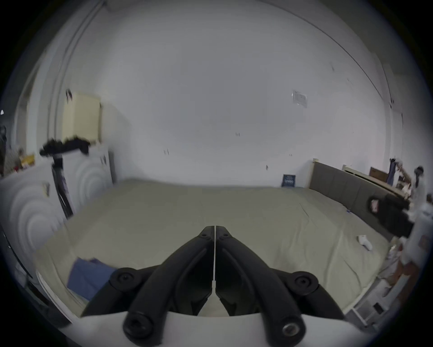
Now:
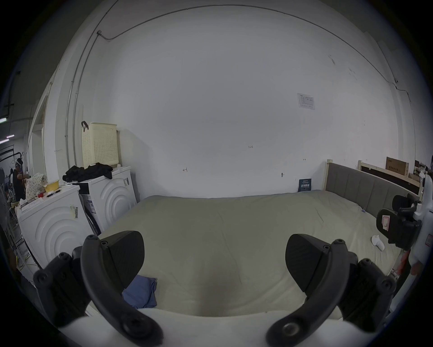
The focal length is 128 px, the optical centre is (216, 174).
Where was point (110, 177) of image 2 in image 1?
[87, 154]
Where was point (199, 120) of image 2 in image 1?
[188, 101]
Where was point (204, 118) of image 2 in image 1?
[194, 100]
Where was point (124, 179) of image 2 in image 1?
[102, 158]
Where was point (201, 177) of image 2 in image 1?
[182, 161]
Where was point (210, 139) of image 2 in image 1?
[197, 122]
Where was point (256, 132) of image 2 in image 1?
[246, 121]
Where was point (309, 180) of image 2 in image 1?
[293, 177]
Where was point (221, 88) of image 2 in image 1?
[216, 73]
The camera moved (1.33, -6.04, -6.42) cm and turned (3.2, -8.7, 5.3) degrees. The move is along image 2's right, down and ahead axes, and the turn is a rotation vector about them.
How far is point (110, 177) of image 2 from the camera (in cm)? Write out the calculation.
Same point in image 1: (87, 154)
Lens distortion: too large to triangulate
Estimated depth ≈ 83.1 cm
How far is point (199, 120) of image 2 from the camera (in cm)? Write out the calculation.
Same point in image 1: (188, 101)
Lens distortion: too large to triangulate
Estimated depth ≈ 112.6 cm
